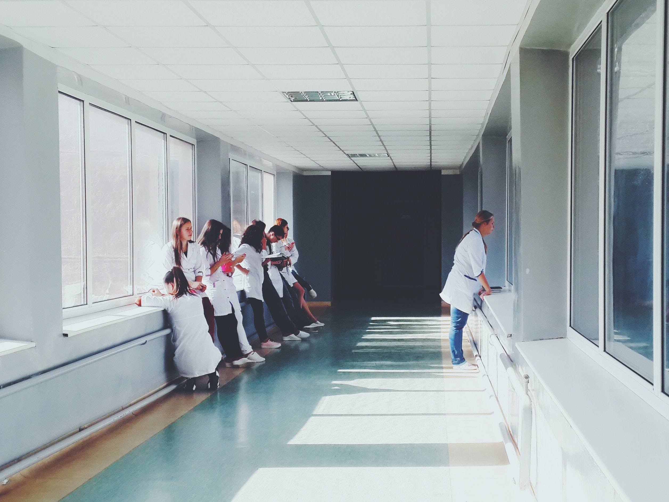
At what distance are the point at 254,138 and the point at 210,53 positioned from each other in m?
3.77

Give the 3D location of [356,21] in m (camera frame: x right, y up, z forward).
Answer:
(0.13, 1.34, 3.40)

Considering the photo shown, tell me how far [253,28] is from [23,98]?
1540mm

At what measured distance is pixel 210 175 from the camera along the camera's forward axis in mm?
7364

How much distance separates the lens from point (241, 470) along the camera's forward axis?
3.67m

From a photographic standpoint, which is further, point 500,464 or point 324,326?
point 324,326

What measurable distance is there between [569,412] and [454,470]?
1.69m

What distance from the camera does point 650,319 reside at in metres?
2.18

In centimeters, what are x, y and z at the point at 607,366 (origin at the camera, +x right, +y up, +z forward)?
(128, -54, 260)

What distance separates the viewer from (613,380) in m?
2.45

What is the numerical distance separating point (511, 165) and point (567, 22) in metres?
3.83

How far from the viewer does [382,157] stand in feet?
32.7

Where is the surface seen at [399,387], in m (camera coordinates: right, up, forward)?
(0.63, -1.30, 5.48)

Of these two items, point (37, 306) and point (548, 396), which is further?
point (37, 306)

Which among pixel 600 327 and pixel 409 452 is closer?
pixel 600 327

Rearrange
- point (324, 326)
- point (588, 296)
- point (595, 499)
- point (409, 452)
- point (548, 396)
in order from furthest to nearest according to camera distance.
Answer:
point (324, 326), point (409, 452), point (588, 296), point (548, 396), point (595, 499)

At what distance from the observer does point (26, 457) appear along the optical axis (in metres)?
3.81

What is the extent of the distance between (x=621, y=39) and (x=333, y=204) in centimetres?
1027

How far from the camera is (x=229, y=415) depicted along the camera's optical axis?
15.8 feet

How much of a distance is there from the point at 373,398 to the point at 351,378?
0.78 metres

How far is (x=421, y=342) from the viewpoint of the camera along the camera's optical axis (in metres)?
7.79

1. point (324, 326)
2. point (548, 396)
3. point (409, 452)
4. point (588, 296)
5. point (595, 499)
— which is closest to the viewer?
point (595, 499)

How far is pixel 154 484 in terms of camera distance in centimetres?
353
